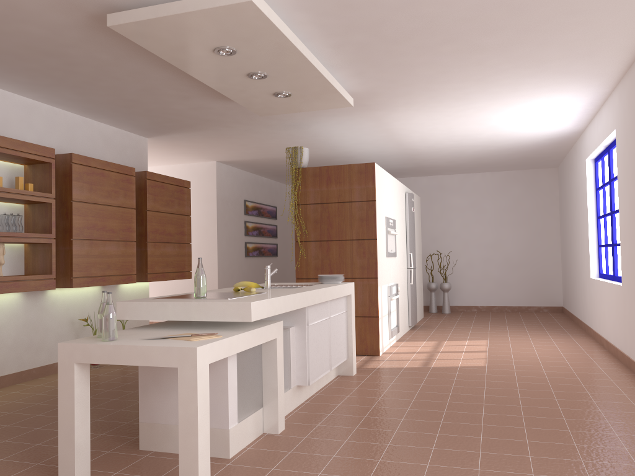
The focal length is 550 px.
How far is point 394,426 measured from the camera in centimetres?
328

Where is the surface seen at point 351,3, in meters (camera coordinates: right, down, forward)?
(0.20, -1.37, 3.21)

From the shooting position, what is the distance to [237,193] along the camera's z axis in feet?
29.0

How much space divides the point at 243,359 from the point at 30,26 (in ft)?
8.06

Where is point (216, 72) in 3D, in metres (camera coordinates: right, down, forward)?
(-0.73, -1.18, 3.93)

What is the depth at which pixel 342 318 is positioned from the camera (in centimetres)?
459

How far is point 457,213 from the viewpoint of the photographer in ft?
32.9

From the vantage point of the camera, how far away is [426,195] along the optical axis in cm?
1021

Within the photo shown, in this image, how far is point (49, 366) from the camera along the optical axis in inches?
198

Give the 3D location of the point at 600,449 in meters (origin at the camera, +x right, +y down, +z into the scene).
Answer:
(1.46, 1.09, 2.83)

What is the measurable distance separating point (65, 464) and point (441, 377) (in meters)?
3.00

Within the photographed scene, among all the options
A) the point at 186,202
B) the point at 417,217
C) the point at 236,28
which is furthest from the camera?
the point at 417,217

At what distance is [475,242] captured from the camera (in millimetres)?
9919

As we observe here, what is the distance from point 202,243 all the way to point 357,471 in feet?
19.8

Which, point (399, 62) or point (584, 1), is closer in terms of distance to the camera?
point (584, 1)

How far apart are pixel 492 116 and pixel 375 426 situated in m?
3.88

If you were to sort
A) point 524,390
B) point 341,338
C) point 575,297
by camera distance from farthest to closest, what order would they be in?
point 575,297 → point 341,338 → point 524,390

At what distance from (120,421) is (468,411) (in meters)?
2.24

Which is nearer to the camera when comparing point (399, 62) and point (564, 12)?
point (564, 12)

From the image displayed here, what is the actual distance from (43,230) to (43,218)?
0.33ft

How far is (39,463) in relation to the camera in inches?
110

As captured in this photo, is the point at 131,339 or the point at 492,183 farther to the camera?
the point at 492,183

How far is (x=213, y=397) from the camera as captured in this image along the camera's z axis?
285 centimetres
